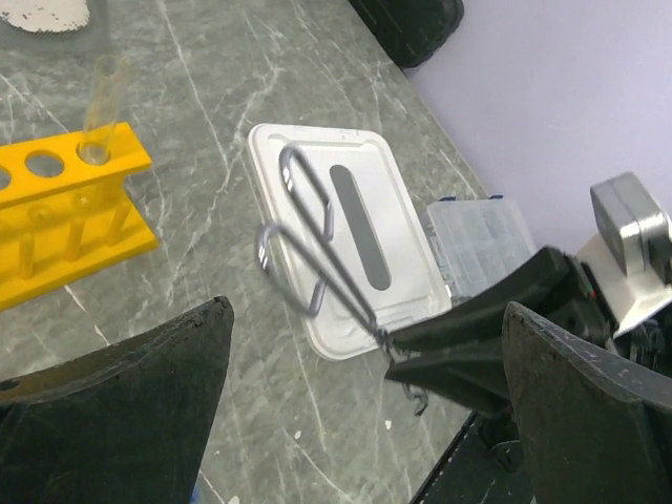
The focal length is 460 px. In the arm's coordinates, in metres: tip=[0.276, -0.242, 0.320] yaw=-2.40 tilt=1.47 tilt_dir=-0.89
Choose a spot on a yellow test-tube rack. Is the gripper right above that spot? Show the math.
Yellow test-tube rack: at (44, 230)
Where the gripper would land: (161, 441)
Gap right in the image ≈ -0.131 m
Gap up in the image ≈ 0.140 m
Image right, in the arm's axes = (cos(yaw), sin(yaw)) = (cos(-2.40), sin(-2.40)) = (-0.737, -0.675)
Image up, in the arm's axes = (-sin(yaw), cos(yaw)) = (0.675, -0.737)
Move = gap right · image right + gap up · image up = -0.131 · (-0.737, -0.675) + 0.140 · (0.675, -0.737) = (0.191, -0.015) m
Goal = tip + move = (0.276, -0.242) + (0.191, -0.015) = (0.467, -0.257) m
Length of the move = √(0.191² + (-0.015)²) = 0.192 m
Lined up (within 0.02 m)? 0.192 ≥ 0.02, so no
